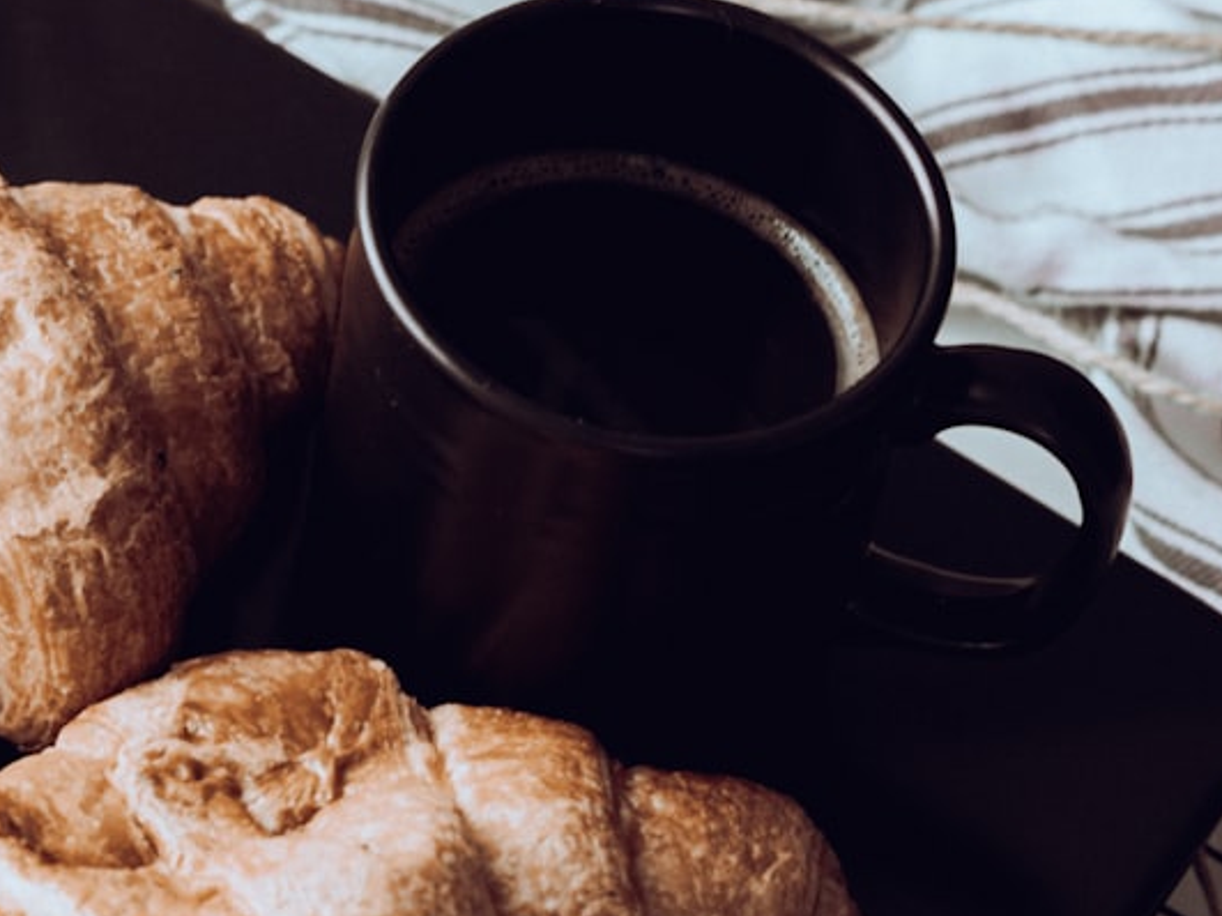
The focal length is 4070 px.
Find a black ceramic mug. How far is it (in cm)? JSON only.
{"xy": [661, 369], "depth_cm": 57.1}
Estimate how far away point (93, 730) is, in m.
0.57
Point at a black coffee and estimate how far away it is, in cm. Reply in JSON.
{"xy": [634, 295], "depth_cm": 57.4}
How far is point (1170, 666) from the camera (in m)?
0.63
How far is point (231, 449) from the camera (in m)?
0.59
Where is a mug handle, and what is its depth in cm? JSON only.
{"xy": [1080, 454], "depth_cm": 55.2}
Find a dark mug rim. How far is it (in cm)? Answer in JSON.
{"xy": [730, 24], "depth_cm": 56.0}
